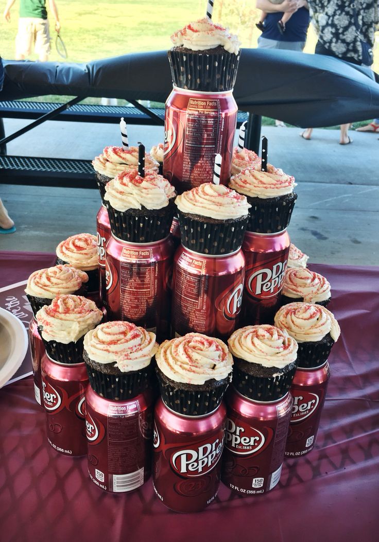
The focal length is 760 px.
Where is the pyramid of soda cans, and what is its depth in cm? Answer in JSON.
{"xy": [185, 306], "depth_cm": 86.5}
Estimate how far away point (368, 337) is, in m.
1.19
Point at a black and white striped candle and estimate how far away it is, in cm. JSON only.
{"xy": [264, 154], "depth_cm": 89.0}
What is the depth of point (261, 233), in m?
0.89
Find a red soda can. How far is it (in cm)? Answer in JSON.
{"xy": [187, 458], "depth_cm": 82.0}
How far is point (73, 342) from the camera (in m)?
0.85
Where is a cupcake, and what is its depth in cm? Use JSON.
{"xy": [193, 373], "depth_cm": 79.3}
